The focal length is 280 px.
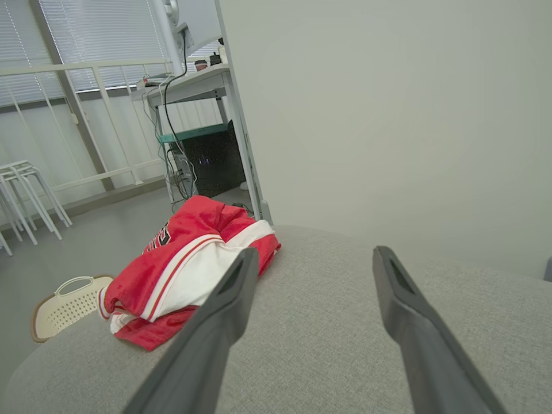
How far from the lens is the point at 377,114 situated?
680 mm

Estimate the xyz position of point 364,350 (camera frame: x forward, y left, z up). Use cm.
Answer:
(23.6, -7.8, -12.8)

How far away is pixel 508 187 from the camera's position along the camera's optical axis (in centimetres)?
51.6

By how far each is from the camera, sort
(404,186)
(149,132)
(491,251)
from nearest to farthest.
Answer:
(491,251), (404,186), (149,132)

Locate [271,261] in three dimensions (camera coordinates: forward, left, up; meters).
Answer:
(0.433, 0.007, -0.084)

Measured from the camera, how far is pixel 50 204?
2.463 metres

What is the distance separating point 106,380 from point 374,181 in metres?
0.679

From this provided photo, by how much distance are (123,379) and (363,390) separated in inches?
9.20

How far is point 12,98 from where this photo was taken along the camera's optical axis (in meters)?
2.286

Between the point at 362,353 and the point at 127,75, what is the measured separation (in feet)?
9.965

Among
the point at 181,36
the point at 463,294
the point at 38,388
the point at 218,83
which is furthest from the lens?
the point at 181,36

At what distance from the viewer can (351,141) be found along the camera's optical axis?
2.495 feet

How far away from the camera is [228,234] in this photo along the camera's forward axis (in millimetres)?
440

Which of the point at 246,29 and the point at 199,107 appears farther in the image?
the point at 199,107

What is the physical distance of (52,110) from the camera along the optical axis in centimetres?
240.6

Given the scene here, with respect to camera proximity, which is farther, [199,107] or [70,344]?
[199,107]

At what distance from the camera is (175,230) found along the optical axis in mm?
413

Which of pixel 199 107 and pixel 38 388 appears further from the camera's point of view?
pixel 199 107

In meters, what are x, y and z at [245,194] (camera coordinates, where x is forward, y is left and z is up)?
(2.159, 0.224, 0.092)

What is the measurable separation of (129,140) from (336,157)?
2.496 m

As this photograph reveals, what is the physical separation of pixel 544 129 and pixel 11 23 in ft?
10.398

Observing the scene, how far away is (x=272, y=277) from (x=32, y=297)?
64.88 inches

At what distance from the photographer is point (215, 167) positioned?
220.1 centimetres
